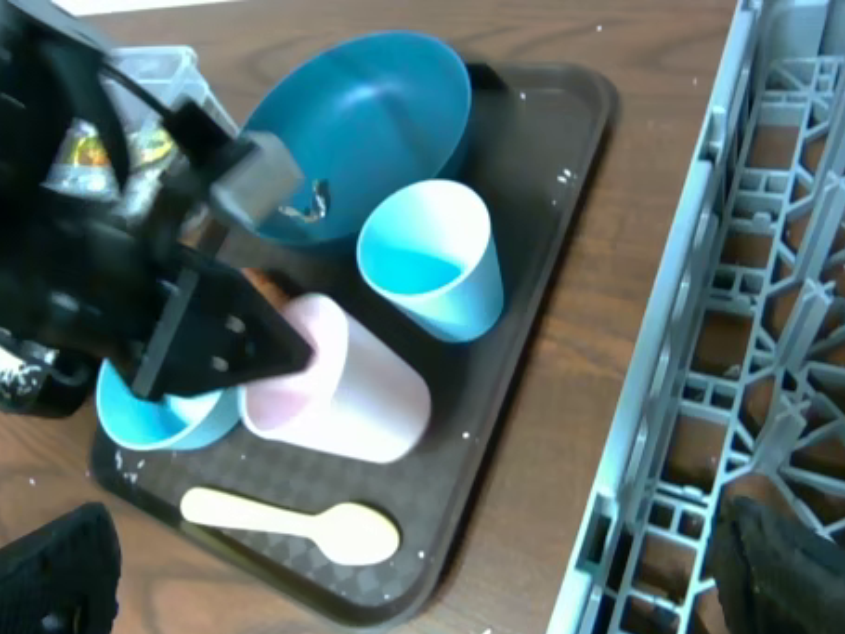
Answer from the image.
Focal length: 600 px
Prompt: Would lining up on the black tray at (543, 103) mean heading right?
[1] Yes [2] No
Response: 1

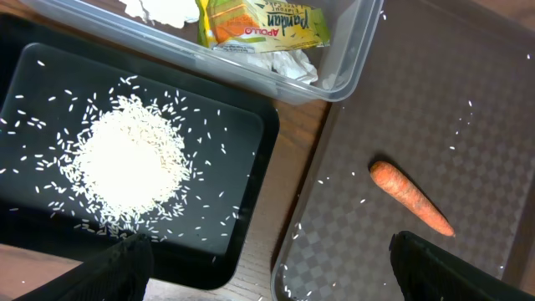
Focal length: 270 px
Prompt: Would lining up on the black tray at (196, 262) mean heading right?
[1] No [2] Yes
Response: 1

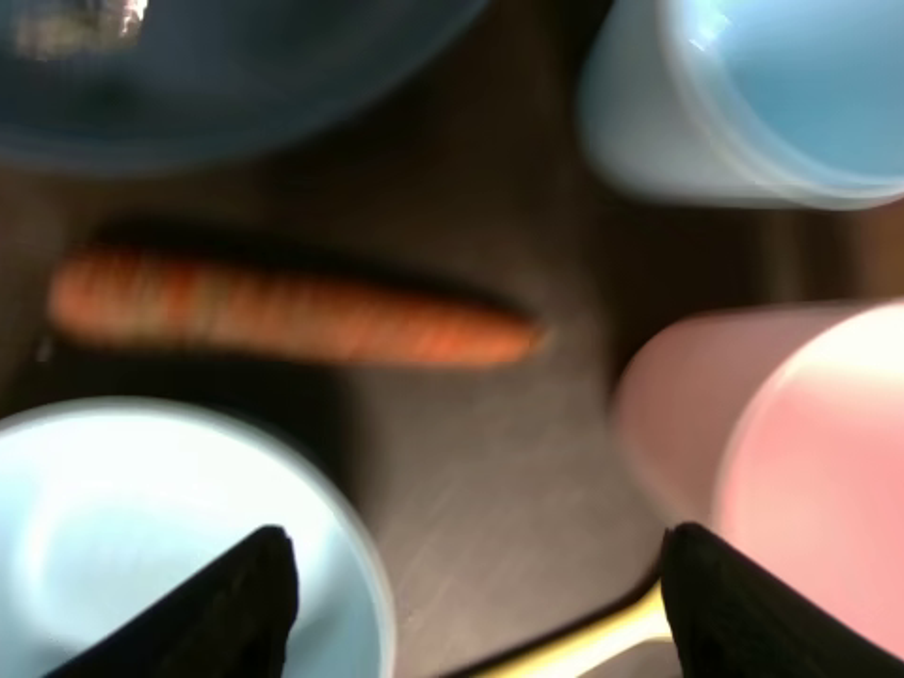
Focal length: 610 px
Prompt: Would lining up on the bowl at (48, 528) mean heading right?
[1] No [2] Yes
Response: 1

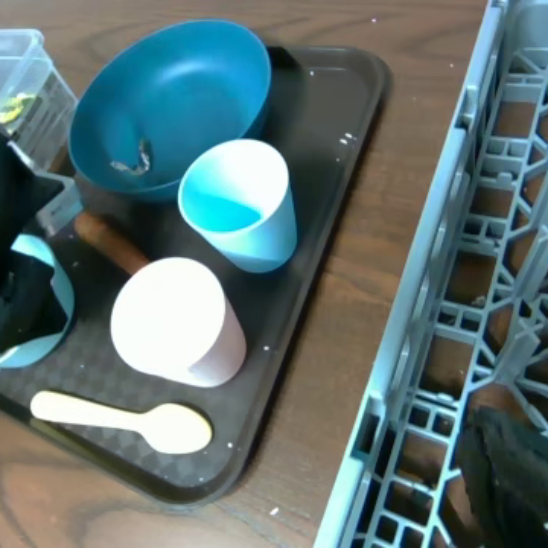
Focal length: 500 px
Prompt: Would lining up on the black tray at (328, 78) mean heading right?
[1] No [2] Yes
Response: 2

